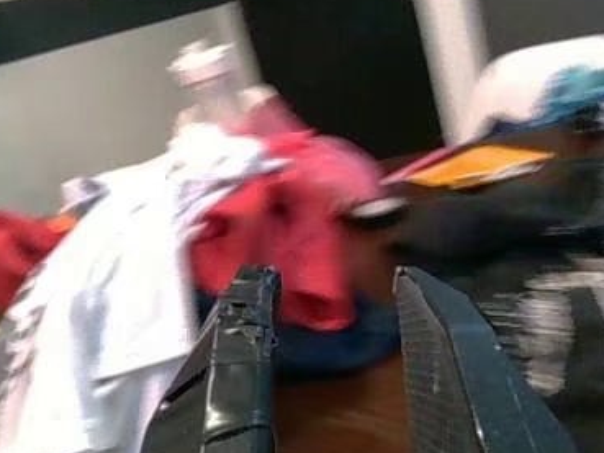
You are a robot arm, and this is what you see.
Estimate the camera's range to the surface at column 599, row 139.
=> About 75.2 cm
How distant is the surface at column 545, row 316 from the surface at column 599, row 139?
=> About 46.4 cm
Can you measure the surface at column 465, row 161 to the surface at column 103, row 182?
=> About 46.9 cm
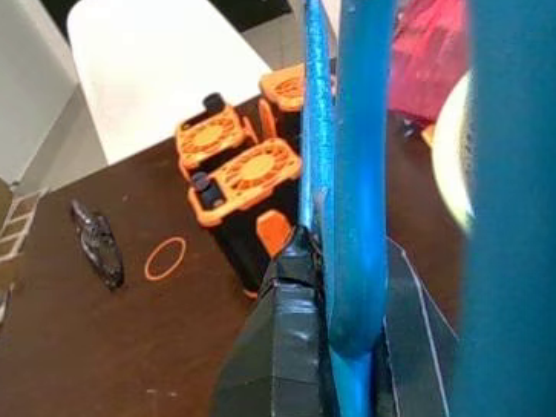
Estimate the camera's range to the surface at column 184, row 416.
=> About 40.6 cm
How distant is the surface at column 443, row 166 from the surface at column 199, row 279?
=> About 24.7 cm
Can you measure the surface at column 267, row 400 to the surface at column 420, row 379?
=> About 1.7 cm
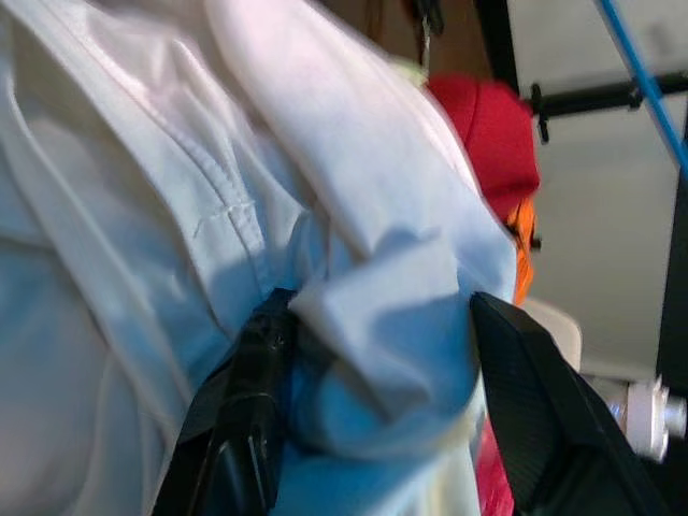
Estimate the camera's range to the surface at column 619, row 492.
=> About 5.9 cm
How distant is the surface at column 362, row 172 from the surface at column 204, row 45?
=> About 5.0 cm
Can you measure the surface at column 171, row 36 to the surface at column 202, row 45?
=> About 0.7 cm
